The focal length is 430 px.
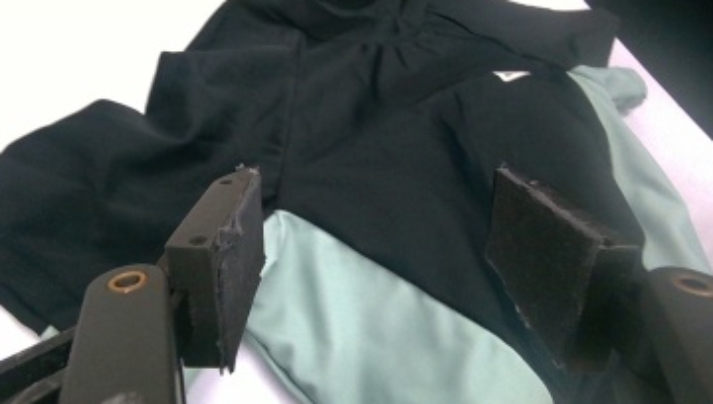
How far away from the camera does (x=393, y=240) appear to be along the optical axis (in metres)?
0.187

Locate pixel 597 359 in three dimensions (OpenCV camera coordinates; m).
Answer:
(0.043, 0.028, 0.079)

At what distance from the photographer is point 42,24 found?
198 millimetres

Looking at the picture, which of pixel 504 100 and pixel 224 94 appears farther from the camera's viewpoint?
pixel 504 100

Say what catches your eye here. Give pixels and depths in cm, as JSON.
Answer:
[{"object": "green panel", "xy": [379, 323], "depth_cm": 17.5}]

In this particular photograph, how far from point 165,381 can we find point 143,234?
12.0cm

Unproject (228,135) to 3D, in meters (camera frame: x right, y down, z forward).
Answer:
(-0.059, -0.031, 0.195)

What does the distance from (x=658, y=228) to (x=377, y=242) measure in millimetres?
204

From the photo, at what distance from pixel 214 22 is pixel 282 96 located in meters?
0.061

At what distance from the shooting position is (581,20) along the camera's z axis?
1.311ft

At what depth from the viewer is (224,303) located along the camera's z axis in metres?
0.075

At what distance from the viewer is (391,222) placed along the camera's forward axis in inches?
7.47

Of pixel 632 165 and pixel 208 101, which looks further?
pixel 632 165

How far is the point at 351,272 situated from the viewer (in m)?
0.180

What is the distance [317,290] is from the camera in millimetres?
174

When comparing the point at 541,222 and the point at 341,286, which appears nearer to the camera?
the point at 541,222

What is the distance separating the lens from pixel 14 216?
147mm

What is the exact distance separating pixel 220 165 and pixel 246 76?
0.057 meters
